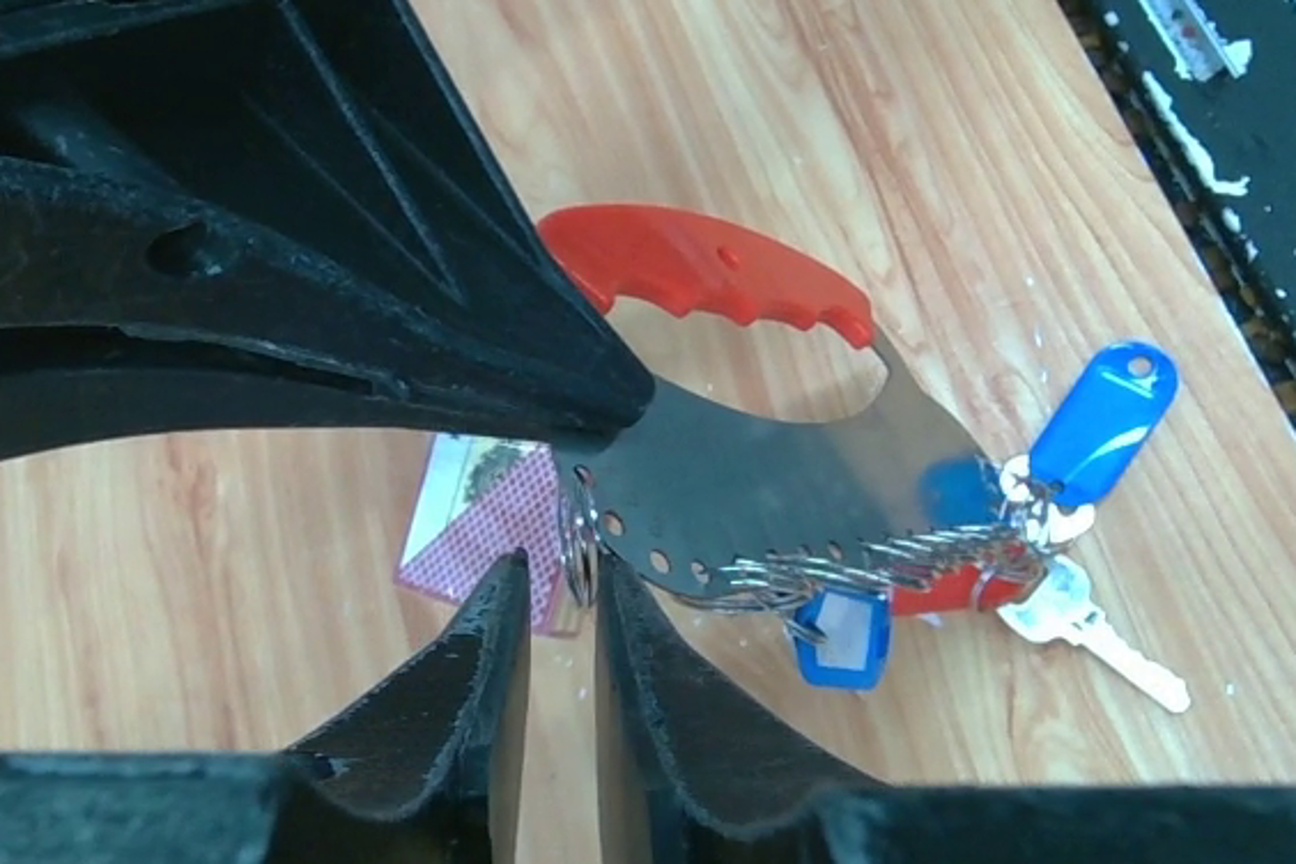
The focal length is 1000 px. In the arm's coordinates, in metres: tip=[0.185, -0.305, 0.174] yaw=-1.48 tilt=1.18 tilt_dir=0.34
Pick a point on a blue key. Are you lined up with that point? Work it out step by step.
Blue key: pixel (1111, 410)
Spot straight below the gripper: (846, 635)
Error right in the picture ≈ 0.074 m
Error up in the picture ≈ 0.054 m
Picture right, in the arm's axes = (cos(yaw), sin(yaw)) = (cos(-1.48), sin(-1.48)) = (0.091, -0.996)
Picture up, in the arm's axes = (-sin(yaw), cos(yaw)) = (0.996, 0.091)
Move = error right × picture right + error up × picture up = 0.074 × (0.091, -0.996) + 0.054 × (0.996, 0.091) = (0.061, -0.069) m
Goal = tip + move = (0.185, -0.305) + (0.061, -0.069) = (0.246, -0.374) m
Distance to move = √(0.061² + (-0.069)²) = 0.092 m
Lined up (within 0.02 m)? 0.092 ≥ 0.02, so no
